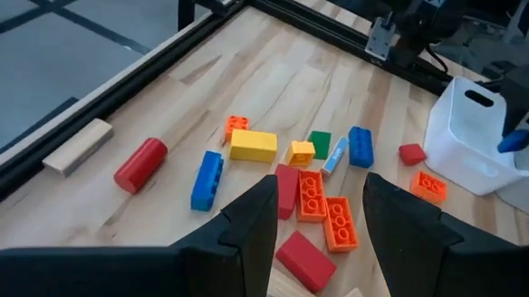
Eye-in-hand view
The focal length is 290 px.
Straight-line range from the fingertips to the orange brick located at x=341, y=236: 26.4 cm.
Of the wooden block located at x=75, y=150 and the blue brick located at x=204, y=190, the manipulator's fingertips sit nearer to the blue brick.
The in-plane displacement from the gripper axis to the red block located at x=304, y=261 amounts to 0.2 cm to the right and 17.5 cm down.
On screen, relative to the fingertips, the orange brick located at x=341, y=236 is lower.
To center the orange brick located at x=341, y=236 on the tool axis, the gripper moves 4.7 cm to the right and 17.4 cm down.
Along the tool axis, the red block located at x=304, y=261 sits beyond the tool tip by 15.3 cm.
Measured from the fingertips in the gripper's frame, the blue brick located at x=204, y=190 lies 11.0 cm to the left, 11.1 cm down and 19.1 cm forward.
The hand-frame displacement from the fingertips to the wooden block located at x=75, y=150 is 25.8 cm to the left, 7.0 cm down and 20.9 cm forward.
